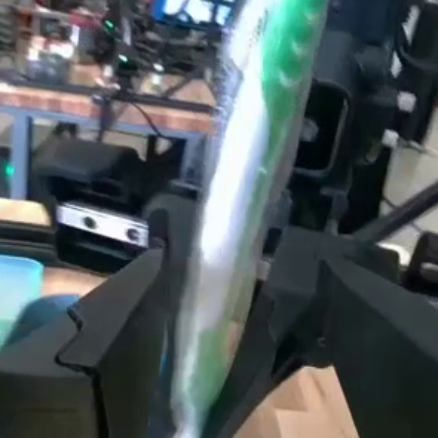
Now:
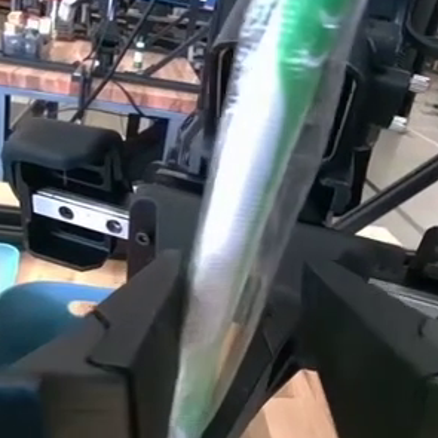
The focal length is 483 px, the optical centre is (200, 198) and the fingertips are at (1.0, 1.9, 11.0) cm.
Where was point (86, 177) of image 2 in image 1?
[108, 190]
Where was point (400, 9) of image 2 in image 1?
[388, 35]
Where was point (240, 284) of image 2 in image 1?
[237, 280]
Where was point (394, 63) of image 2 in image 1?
[384, 83]
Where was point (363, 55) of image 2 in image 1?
[352, 77]
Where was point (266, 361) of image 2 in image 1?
[269, 354]
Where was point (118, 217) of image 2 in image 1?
[136, 226]
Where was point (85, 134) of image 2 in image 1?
[106, 151]
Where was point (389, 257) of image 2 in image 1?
[385, 265]
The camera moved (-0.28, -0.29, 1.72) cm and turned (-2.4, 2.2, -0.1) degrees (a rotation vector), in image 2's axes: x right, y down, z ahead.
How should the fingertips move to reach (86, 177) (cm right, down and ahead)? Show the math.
Same point in image 1: (108, 190)
Lens distortion: small
Corrected for the turn = (108, 190) rotated by (2.4, -2.2, 0.1) degrees = (88, 169)
Shift in y = 169 - 177 = -8 px, too small to triangulate
Depth: about 18.5 cm
Right of the camera = (x - centre x) * depth / focal length = (86 - 200) * 18.5 / 483 = -4.4 cm
Down from the camera = (y - centre y) * depth / focal length = (177 - 198) * 18.5 / 483 = -0.8 cm
From the fingertips = (right, down, depth) - fingertips = (-4.4, -0.8, 18.5) - (1.0, 1.9, 11.0) = (-5.4, -2.7, 7.5) cm
Would closing now pinch that exact spot? no
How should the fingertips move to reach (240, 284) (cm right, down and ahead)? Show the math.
Same point in image 1: (237, 280)
Lens distortion: small
Corrected for the turn = (237, 280) rotated by (2.4, -2.2, 0.1) degrees = (218, 259)
Shift in y = 259 - 284 = -25 px
Pixels from centre = 259 - 198 = 61 px
Depth = (focal length * move down - pixels from centre * move ahead) / shift = (483 * (-0.29) - 61 * 1.72) / (-25) = (-140.07 - 104.92) / (-25) = -244.99 / (-25) = 9.8 cm
Right of the camera = (x - centre x) * depth / focal length = (240 - 200) * 9.8 / 483 = 0.8 cm
Down from the camera = (y - centre y) * depth / focal length = (284 - 198) * 9.8 / 483 = 1.7 cm
From the fingertips = (right, down, depth) - fingertips = (0.8, 1.7, 9.8) - (1.0, 1.9, 11.0) = (-0.2, -0.2, -1.2) cm
Would closing now pinch that exact spot? yes
